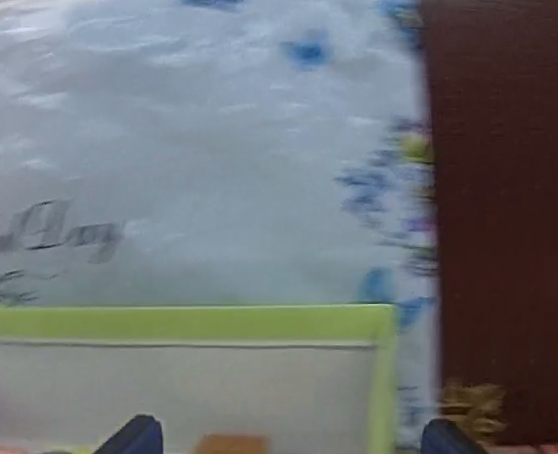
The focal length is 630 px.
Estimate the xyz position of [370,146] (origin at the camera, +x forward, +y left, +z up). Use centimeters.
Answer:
(28.6, -4.2, 3.7)

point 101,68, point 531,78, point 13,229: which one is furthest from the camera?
point 13,229

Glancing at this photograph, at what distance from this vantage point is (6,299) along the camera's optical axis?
33.5 cm

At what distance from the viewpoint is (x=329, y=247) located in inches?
11.77

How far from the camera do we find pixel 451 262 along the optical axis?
0.292 metres

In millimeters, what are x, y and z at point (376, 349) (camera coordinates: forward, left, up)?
(279, -44, -55)

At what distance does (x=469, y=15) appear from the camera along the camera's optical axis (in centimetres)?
26.6

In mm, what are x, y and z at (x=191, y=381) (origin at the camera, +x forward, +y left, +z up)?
(305, 44, -76)

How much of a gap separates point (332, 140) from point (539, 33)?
0.362 ft

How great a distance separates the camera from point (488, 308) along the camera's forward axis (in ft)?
0.965

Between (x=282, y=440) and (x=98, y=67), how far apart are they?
0.207m

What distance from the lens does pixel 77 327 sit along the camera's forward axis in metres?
0.311

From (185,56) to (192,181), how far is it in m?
0.060

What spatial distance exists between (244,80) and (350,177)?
67 millimetres

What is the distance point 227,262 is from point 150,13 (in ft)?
0.420

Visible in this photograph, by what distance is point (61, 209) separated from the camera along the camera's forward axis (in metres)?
0.315

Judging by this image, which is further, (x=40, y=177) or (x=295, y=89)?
(x=40, y=177)

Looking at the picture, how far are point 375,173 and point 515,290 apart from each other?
0.294 feet

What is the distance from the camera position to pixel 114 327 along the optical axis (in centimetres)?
30.6

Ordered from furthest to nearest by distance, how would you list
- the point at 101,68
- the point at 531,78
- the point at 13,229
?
the point at 13,229, the point at 101,68, the point at 531,78

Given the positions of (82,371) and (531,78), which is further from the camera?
(82,371)

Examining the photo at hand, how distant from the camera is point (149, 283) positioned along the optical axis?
317mm

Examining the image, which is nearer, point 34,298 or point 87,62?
point 87,62
